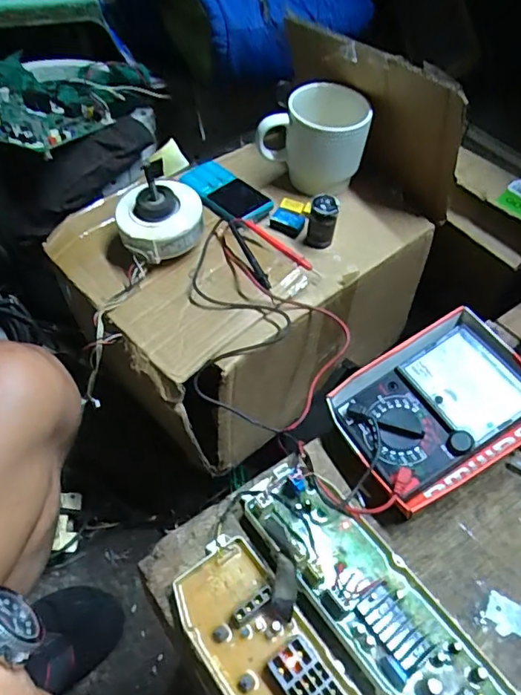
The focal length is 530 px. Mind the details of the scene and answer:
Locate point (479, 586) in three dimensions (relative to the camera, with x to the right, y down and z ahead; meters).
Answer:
(0.175, 0.191, 0.422)

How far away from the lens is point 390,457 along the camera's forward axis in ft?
1.476

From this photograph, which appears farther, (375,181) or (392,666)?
(375,181)

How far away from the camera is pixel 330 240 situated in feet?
1.895

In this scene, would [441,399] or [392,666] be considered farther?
[441,399]

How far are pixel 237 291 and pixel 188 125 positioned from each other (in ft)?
1.136

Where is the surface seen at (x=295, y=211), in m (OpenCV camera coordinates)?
(0.040, -0.155, 0.603)

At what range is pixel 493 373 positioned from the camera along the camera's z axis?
46.4cm

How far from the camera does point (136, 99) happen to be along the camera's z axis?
719 mm

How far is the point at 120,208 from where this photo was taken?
54.7 cm

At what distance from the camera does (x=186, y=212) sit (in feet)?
1.794

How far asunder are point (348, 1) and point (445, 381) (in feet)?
1.917

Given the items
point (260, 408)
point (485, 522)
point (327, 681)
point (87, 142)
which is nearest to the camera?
point (327, 681)

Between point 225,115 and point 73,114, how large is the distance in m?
0.217

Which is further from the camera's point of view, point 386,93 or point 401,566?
point 386,93

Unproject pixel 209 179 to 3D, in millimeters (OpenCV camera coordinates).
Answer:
(-61, -202, 633)

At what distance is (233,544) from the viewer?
0.419 meters

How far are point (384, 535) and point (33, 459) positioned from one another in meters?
0.283

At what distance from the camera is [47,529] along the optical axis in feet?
1.397

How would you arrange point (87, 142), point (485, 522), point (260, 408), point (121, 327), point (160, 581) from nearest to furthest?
1. point (160, 581)
2. point (485, 522)
3. point (121, 327)
4. point (260, 408)
5. point (87, 142)

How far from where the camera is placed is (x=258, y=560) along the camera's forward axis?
0.413m

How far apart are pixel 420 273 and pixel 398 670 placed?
44.9 cm

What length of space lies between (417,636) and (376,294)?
369mm
